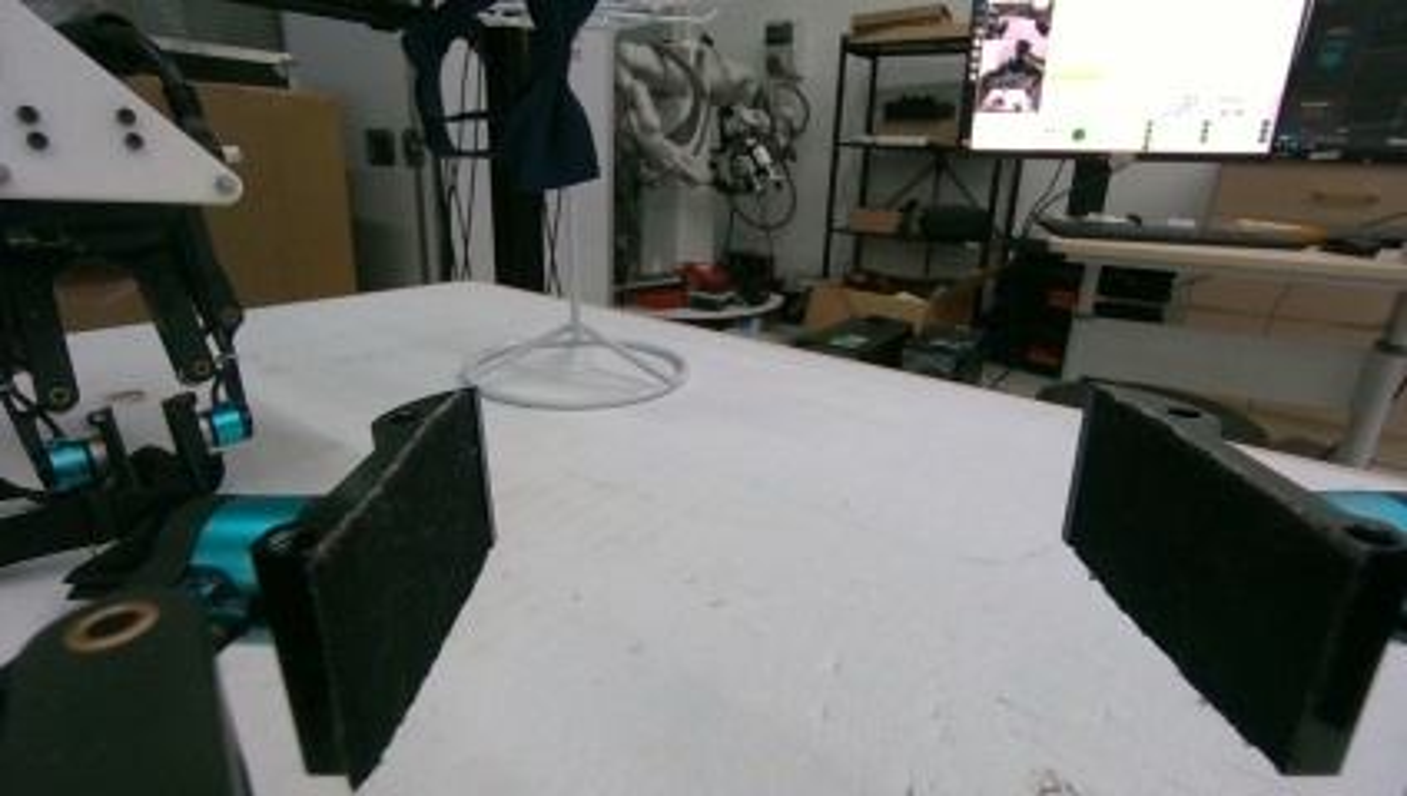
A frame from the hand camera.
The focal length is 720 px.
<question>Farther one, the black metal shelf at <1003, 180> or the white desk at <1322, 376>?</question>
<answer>The black metal shelf.</answer>
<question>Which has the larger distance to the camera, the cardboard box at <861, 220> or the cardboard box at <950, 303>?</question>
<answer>The cardboard box at <861, 220>.</answer>
